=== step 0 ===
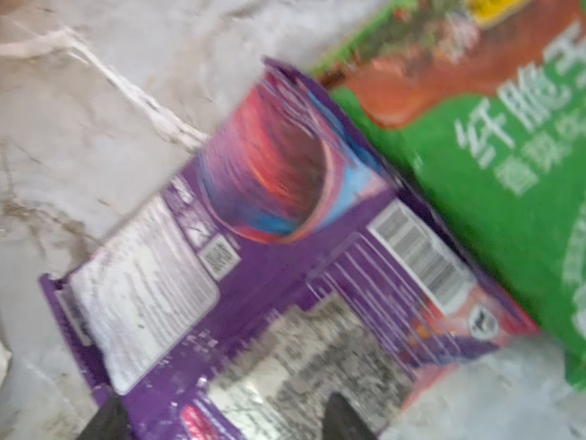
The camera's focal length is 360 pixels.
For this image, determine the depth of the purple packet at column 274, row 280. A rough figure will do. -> 5 in
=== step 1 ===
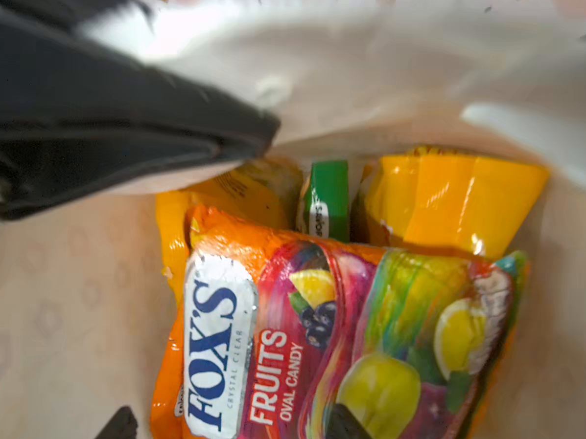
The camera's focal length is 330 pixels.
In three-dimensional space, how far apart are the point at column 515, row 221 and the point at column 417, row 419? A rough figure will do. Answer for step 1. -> 3 in
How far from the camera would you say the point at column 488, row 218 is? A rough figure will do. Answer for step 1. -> 6 in
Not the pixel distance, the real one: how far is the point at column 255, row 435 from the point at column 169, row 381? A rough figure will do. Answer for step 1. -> 2 in
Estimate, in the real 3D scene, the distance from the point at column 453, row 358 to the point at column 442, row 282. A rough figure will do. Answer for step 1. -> 1 in
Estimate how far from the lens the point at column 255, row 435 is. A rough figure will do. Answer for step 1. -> 6 in
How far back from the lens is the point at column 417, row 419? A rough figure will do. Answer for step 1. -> 6 in
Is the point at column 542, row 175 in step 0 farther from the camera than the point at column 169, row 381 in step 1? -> no
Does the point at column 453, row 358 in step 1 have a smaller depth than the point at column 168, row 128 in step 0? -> yes
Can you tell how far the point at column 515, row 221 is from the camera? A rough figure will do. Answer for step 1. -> 6 in
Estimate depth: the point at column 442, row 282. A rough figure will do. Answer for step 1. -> 5 in
